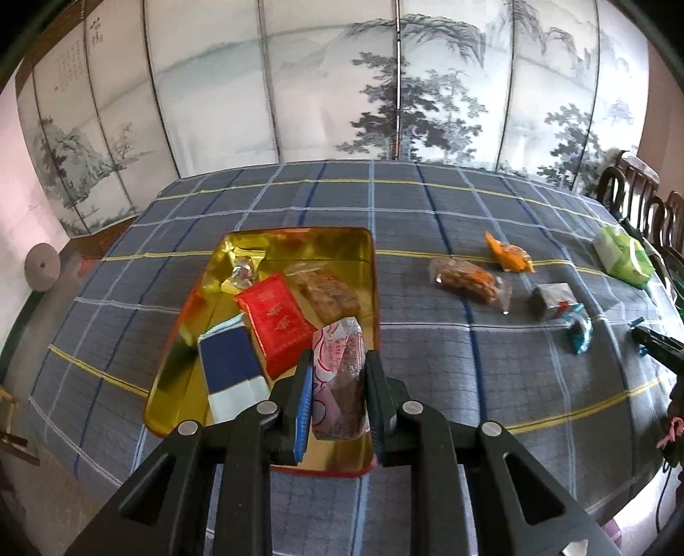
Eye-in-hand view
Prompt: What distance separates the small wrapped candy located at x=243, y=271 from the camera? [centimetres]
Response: approximately 28.6 centimetres

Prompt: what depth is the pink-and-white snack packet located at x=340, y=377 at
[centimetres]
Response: approximately 9.8 centimetres

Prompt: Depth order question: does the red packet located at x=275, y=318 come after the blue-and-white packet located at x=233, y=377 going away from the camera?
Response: yes

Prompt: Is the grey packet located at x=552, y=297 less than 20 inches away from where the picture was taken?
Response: yes

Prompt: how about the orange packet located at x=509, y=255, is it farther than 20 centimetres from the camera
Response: yes

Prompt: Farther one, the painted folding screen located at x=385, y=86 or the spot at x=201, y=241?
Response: the painted folding screen located at x=385, y=86

